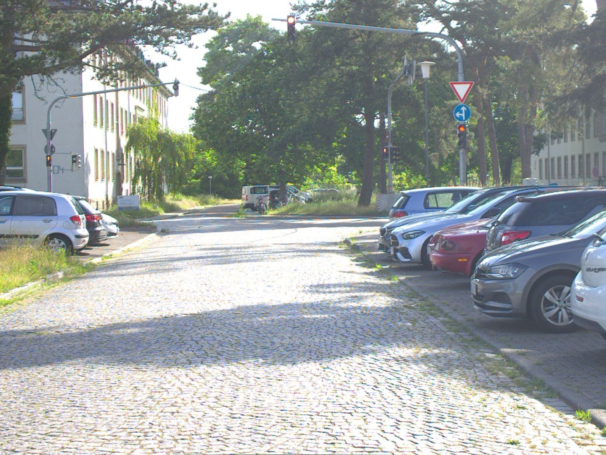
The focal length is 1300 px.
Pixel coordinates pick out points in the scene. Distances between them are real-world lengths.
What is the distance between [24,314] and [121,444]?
911cm

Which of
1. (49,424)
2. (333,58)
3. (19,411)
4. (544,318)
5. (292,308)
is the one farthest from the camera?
(333,58)

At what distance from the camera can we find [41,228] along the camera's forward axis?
92.1 ft

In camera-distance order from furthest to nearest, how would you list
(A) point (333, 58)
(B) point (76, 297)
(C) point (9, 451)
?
(A) point (333, 58) → (B) point (76, 297) → (C) point (9, 451)

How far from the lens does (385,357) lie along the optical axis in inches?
458

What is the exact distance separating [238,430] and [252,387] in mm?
1582

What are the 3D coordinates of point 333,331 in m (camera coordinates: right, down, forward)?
(0.33, 1.10, 13.77)

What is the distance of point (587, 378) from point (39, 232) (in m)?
19.1

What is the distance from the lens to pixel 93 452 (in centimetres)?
730

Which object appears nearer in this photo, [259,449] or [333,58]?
[259,449]

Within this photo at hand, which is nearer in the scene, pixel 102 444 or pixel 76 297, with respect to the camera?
pixel 102 444

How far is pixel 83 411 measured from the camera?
8.86m

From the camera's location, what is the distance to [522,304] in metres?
13.5

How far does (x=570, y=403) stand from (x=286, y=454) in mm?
3112

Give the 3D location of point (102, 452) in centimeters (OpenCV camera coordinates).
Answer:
(-115, 127, 740)

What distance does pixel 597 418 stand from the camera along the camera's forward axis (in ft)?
29.2

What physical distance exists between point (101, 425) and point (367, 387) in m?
2.40

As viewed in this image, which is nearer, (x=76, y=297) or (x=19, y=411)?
(x=19, y=411)

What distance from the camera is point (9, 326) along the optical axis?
14.9 meters

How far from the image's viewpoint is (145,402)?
9.13 metres

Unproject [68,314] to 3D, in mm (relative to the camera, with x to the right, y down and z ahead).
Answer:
(-2911, 1072, 16073)

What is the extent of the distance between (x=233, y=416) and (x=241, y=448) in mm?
922

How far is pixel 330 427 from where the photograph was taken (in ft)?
26.7
